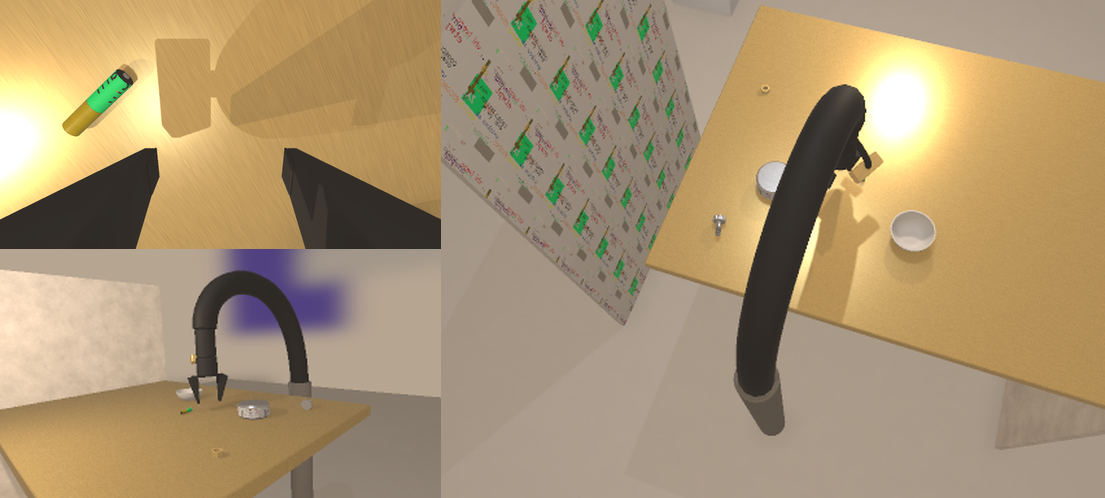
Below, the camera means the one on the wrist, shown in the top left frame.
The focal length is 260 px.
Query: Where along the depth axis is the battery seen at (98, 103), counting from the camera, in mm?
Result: 133 mm
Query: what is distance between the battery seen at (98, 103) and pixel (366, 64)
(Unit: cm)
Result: 13.9 cm
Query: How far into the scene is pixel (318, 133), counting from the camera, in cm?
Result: 15.1 cm
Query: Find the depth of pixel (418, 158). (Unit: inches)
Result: 6.2 in
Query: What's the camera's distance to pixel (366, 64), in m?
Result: 0.137 m
